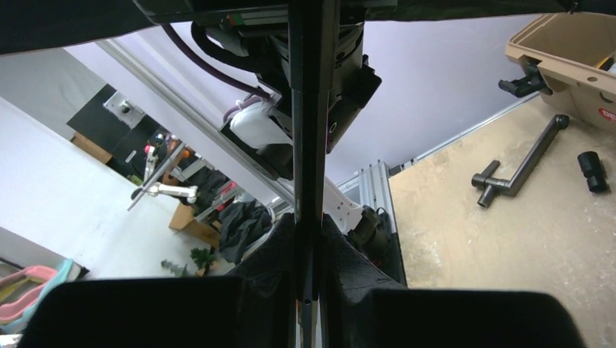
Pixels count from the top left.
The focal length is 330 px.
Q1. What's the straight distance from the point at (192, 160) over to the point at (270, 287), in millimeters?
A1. About 1362 millimeters

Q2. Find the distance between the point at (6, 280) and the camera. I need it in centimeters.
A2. About 209.1 centimeters

